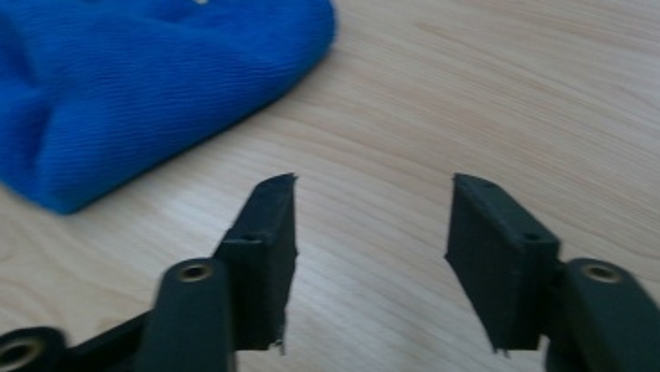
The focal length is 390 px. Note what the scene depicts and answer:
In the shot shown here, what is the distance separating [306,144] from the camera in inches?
7.33

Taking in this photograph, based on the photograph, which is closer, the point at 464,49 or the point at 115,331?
the point at 115,331

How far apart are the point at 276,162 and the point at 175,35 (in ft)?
0.254

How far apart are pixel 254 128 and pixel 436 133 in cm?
8.9

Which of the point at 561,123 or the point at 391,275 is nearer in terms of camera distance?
the point at 391,275

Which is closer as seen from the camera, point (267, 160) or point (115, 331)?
point (115, 331)

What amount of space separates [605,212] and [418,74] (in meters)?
0.112

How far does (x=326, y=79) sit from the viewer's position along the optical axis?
0.694ft

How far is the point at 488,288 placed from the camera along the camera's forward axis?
7.9 centimetres

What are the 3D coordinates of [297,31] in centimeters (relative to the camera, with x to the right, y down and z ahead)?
(-1.6, -8.0, 20.1)

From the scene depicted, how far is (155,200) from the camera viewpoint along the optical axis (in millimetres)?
171

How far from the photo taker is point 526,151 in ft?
0.590

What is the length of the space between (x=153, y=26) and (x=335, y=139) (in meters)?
0.102

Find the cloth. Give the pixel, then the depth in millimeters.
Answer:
(139, 81), 172 millimeters

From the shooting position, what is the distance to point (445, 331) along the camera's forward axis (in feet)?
0.448

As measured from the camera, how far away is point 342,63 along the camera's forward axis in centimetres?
21.9

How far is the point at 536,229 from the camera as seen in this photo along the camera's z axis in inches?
2.83

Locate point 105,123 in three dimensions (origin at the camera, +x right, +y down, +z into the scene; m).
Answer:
(-0.094, -0.026, 0.165)
